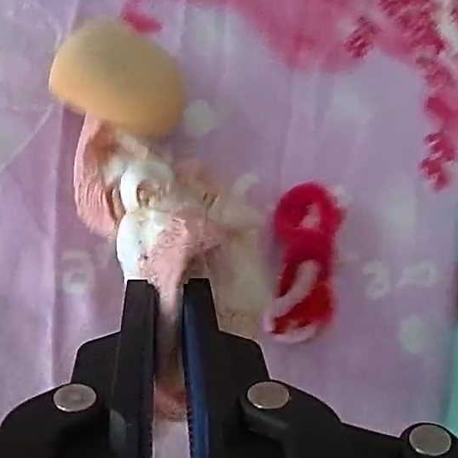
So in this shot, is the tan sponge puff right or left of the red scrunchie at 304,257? left
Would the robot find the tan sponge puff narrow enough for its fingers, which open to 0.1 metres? Yes
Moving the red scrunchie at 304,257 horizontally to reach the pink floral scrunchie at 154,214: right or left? left
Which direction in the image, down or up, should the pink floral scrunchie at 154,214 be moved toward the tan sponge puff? up
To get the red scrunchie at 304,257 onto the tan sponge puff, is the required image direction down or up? up
